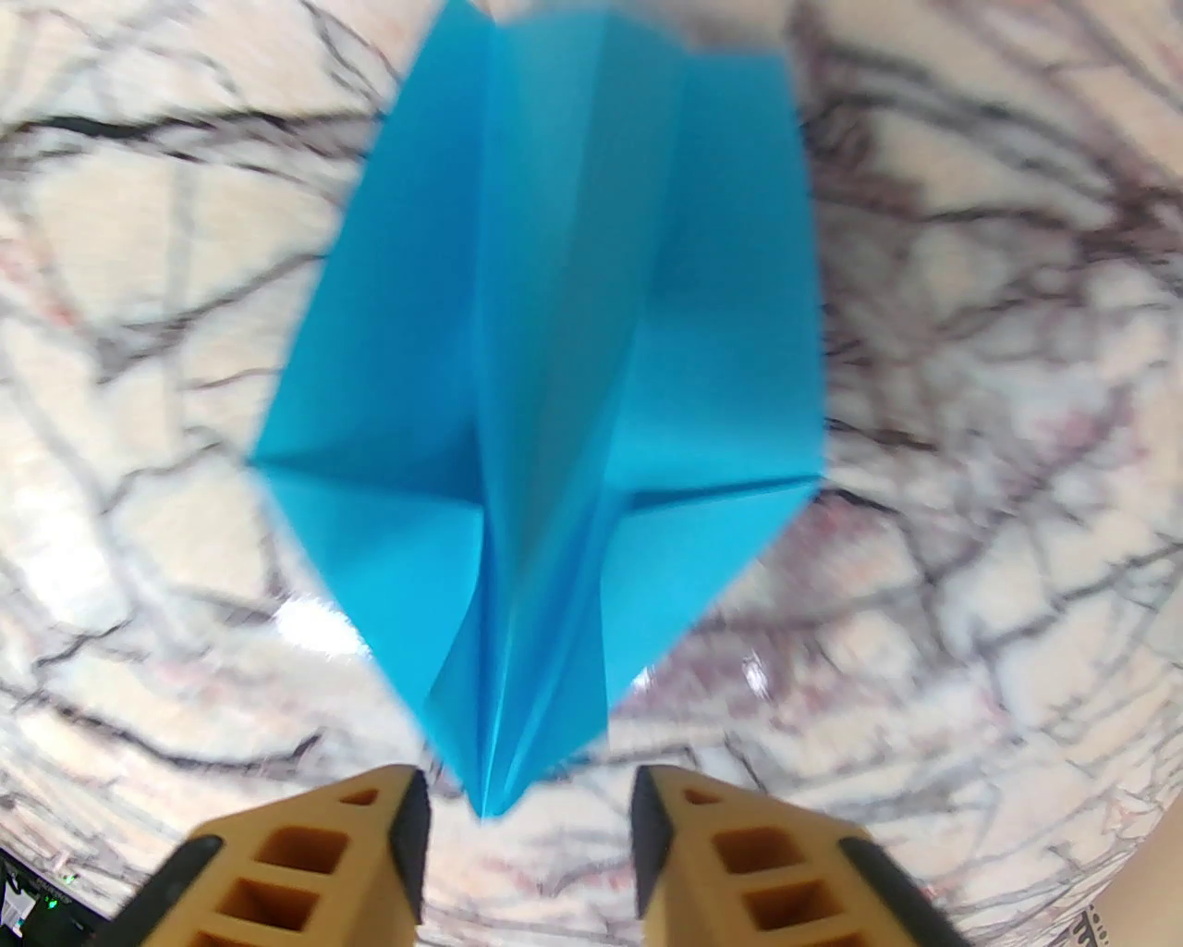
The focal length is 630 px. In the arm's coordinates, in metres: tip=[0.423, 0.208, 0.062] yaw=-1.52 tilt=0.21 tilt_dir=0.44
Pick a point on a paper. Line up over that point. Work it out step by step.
Paper: pixel (462, 429)
Spot straight below the gripper: (566, 610)
Gap right in the image ≈ -0.017 m
Gap up in the image ≈ 0.050 m
Image right, in the arm's axes = (cos(yaw), sin(yaw)) = (cos(-1.52), sin(-1.52)) = (0.051, -0.999)
Image up, in the arm's axes = (-sin(yaw), cos(yaw)) = (0.999, 0.051)
Move = gap right × image right + gap up × image up = -0.017 × (0.051, -0.999) + 0.050 × (0.999, 0.051) = (0.049, 0.020) m
New position = tip + move = (0.423, 0.208) + (0.049, 0.020) = (0.472, 0.228) m
Distance to move = √(0.049² + 0.020²) = 0.053 m
Lined up to begin with (within 0.02 m)? 0.053 ≥ 0.02, so no
